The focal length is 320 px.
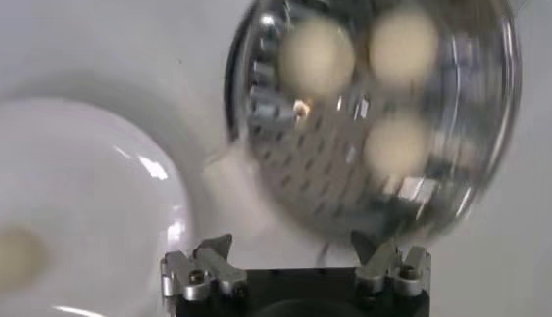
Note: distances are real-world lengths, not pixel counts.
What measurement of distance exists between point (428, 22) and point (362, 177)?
0.593 ft

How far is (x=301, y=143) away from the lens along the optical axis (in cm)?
34.2

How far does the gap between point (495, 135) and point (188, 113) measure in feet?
1.230

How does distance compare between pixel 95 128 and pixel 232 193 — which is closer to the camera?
pixel 232 193

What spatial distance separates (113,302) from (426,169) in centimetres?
44.7

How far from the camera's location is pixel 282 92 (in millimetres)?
332

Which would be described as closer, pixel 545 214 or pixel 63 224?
pixel 63 224

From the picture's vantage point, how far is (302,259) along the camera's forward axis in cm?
53.2

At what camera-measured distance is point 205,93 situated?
450 millimetres

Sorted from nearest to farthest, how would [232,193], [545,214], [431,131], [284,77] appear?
1. [232,193]
2. [284,77]
3. [431,131]
4. [545,214]

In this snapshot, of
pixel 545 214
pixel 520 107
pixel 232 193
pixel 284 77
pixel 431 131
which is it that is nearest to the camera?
pixel 232 193

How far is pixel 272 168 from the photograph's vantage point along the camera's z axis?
1.098ft

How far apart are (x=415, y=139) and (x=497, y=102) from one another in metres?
0.098

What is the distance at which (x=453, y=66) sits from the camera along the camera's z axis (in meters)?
0.361

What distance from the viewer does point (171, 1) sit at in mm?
421

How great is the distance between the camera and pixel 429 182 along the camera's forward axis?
358 mm

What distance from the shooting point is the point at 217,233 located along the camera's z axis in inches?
19.04

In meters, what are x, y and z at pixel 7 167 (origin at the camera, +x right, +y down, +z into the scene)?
(-0.323, 0.011, 0.394)

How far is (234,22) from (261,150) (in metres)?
0.216

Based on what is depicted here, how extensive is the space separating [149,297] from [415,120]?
0.423m

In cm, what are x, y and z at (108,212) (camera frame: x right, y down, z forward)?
(-22.4, 7.3, 43.4)

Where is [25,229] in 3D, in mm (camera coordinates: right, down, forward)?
(-318, 90, 410)

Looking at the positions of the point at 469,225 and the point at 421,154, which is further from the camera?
the point at 469,225
